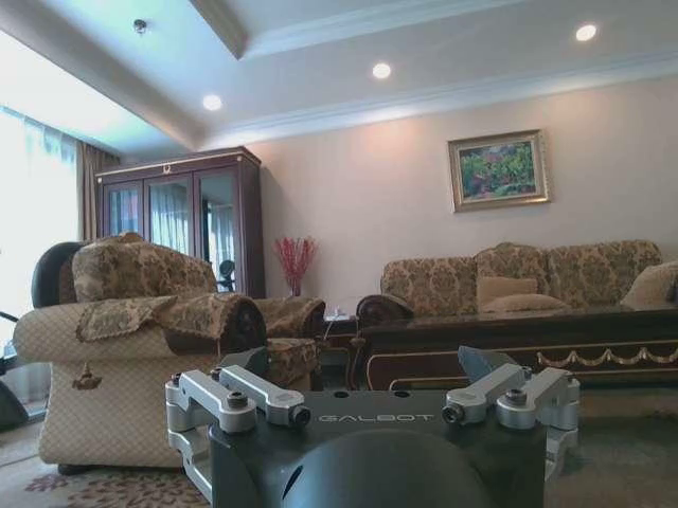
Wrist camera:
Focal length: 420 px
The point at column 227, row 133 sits 4.19 m from the camera.
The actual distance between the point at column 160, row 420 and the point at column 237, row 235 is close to 2.32 m.
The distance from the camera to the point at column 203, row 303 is 1.43 m.
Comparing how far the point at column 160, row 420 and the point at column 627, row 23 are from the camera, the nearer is the point at column 160, row 420.
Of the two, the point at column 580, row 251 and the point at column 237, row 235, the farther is the point at column 237, row 235.
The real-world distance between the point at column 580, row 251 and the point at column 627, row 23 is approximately 1.70 m.
